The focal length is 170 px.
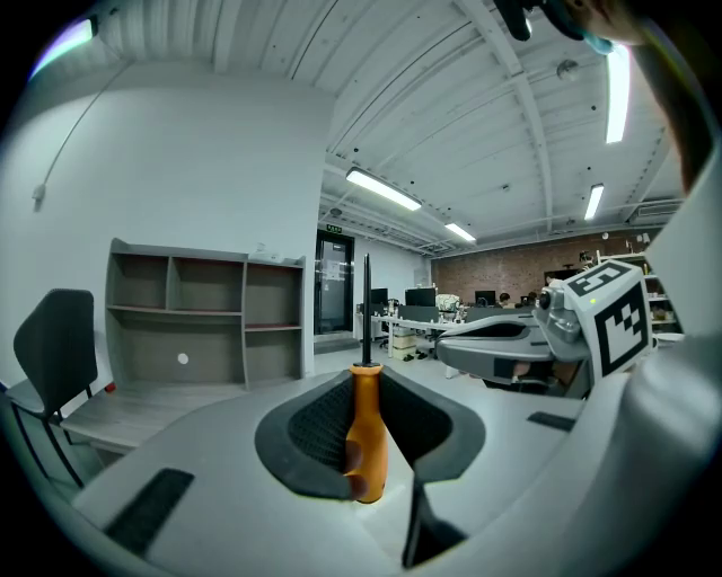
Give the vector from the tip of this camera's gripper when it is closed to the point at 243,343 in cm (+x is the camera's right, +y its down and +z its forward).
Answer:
(-48.2, 17.6, 46.3)

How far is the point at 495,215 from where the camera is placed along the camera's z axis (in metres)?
2.842

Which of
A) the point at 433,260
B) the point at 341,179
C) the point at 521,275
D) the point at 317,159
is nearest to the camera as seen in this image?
the point at 317,159

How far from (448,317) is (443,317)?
0.195m

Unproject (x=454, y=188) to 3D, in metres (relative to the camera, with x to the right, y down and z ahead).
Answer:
(1.443, -1.540, 2.301)

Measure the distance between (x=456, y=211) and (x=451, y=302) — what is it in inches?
72.21

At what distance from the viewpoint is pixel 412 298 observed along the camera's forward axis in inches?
111.20

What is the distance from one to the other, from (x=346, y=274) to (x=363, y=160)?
255.8 cm

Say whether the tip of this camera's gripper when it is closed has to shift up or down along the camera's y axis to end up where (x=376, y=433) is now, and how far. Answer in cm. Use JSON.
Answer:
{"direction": "down", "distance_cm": 4.2}

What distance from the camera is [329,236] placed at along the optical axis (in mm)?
3821

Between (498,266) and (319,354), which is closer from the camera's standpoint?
(319,354)

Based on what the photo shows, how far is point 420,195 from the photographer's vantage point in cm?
262.9

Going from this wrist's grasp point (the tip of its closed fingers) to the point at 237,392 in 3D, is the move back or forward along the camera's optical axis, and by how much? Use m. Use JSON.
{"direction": "forward", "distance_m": 0.427}

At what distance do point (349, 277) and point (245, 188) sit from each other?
3369mm

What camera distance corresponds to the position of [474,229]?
11.946 ft

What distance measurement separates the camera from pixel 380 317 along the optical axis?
3.257 meters

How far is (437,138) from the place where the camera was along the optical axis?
143.2cm

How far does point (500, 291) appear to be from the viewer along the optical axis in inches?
149.91

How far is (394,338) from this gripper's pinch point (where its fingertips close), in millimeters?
3137

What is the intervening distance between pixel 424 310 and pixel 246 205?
2.464 meters

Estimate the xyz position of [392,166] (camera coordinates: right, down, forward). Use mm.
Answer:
(386, -1598, 1985)

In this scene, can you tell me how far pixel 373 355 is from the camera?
316.8 cm

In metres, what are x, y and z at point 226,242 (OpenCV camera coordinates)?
(-0.629, -0.196, 0.647)

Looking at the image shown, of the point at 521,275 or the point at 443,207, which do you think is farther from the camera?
the point at 521,275

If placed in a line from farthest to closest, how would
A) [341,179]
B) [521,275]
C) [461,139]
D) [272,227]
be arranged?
[521,275] > [341,179] > [461,139] > [272,227]

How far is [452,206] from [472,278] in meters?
2.527

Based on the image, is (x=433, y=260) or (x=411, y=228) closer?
(x=411, y=228)
